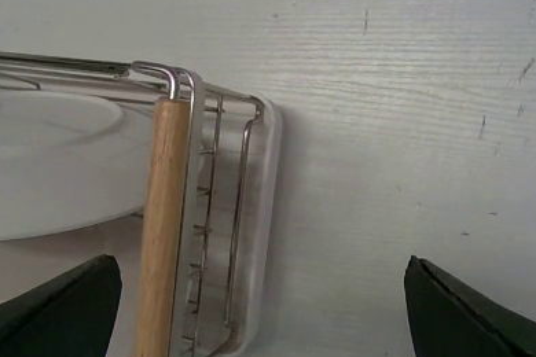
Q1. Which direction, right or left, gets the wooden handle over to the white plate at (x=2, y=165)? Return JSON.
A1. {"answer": "left"}

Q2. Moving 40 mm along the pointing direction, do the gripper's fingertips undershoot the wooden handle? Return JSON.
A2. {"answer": true}

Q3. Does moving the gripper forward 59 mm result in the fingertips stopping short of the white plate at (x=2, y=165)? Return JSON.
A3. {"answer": true}

